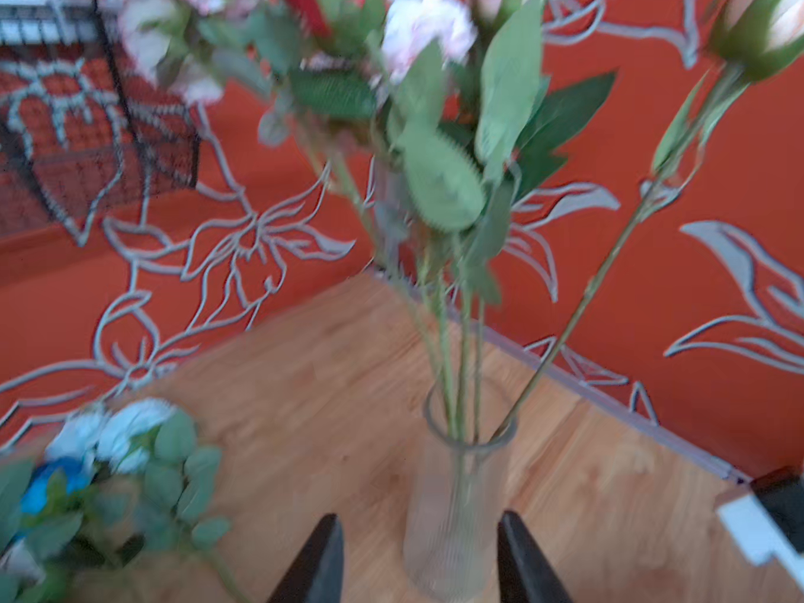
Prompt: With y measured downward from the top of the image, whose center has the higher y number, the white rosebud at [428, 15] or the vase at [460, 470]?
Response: The vase.

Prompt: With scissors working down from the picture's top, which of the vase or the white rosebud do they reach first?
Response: The white rosebud.

